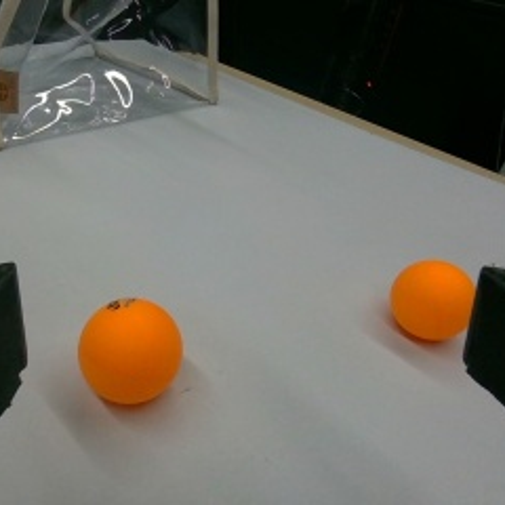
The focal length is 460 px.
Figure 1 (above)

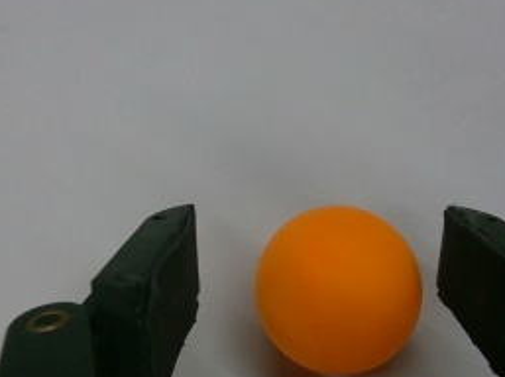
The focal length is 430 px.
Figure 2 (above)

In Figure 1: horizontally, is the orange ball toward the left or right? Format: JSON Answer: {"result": "left"}
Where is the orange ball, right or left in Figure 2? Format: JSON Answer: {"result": "right"}
